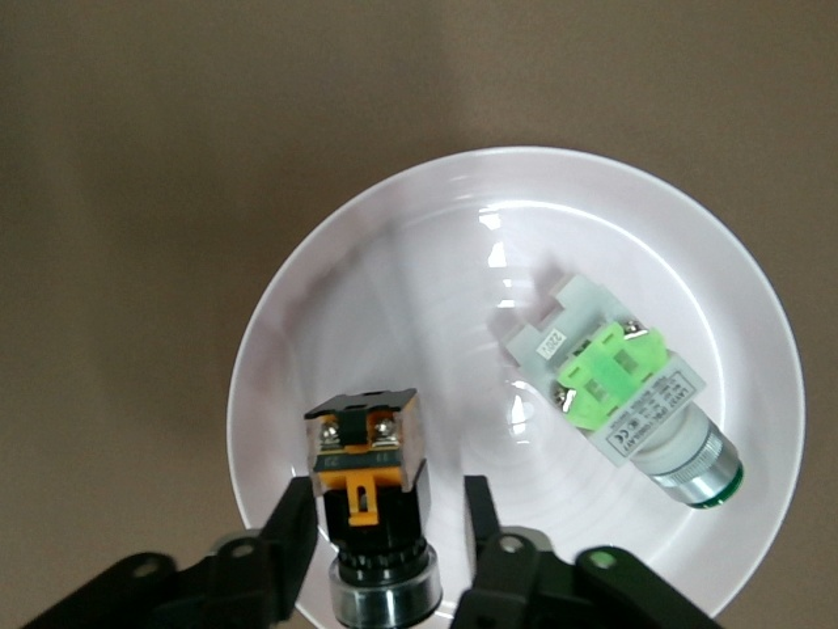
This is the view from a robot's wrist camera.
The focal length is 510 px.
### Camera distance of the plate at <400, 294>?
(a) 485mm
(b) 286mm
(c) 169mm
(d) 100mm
(c) 169mm

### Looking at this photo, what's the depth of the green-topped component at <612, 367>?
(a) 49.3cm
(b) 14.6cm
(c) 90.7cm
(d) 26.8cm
(b) 14.6cm

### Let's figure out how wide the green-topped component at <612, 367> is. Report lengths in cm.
2.0cm

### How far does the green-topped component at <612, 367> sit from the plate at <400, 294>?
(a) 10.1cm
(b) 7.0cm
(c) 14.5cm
(b) 7.0cm

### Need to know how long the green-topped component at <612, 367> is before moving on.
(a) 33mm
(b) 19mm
(a) 33mm

